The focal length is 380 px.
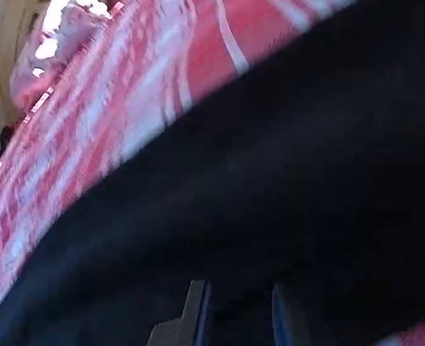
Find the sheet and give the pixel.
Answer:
(208, 25)

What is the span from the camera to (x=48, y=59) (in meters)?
1.37

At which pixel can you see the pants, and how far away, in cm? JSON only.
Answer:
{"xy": [389, 149], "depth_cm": 13.5}

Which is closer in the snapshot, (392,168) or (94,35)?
(392,168)

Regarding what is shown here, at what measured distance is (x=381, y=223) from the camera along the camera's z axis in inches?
5.30

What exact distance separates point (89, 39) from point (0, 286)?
1091mm

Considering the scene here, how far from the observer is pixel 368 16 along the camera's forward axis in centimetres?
17.6

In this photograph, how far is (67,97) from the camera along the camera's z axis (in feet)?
3.07

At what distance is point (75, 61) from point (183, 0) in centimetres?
72.9

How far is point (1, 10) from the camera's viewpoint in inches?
66.94

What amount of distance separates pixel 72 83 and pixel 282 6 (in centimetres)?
87.6

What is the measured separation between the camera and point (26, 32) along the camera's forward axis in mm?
1761

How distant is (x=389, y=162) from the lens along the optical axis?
0.441 feet

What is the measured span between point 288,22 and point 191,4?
43.1 centimetres

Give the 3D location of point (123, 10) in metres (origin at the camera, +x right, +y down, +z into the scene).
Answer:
(-0.311, -0.554, 1.199)

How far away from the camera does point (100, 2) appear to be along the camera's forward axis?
58.69 inches

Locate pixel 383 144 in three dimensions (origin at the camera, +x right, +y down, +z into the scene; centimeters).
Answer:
(6.6, -1.2, 13.7)
